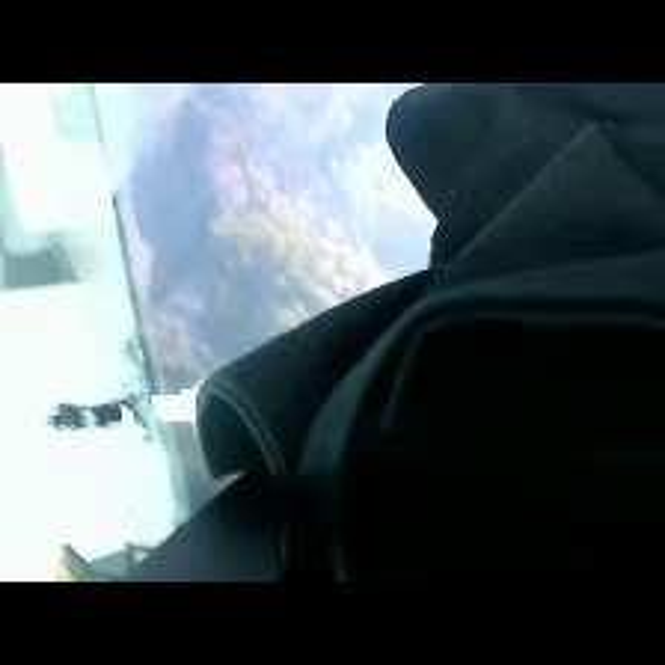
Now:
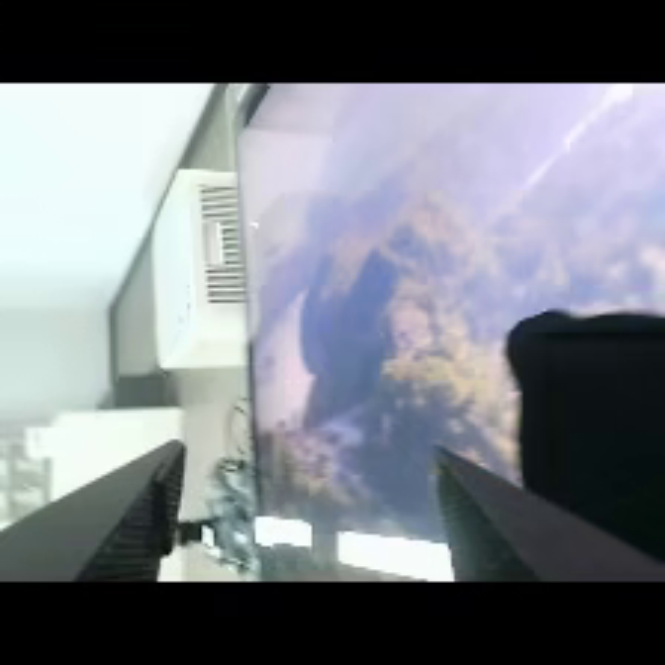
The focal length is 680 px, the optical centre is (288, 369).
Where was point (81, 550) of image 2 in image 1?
on the gripper
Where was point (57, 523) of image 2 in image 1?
on the gripper
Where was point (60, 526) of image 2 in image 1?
on the gripper
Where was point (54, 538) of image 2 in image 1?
on the gripper
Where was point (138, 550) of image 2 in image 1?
on the gripper
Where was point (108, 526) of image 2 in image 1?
on the gripper
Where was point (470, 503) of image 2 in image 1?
on the gripper
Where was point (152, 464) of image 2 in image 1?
on the gripper
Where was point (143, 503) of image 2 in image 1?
on the gripper
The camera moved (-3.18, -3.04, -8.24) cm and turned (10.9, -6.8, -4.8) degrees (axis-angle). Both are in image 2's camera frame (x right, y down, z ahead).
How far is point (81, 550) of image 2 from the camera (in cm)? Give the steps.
Same point in image 1: it moves with the camera, so can't triangulate
Depth ~ 10.9 cm
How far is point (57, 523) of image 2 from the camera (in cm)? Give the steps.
Same point in image 1: it moves with the camera, so can't triangulate
Depth ~ 11.6 cm
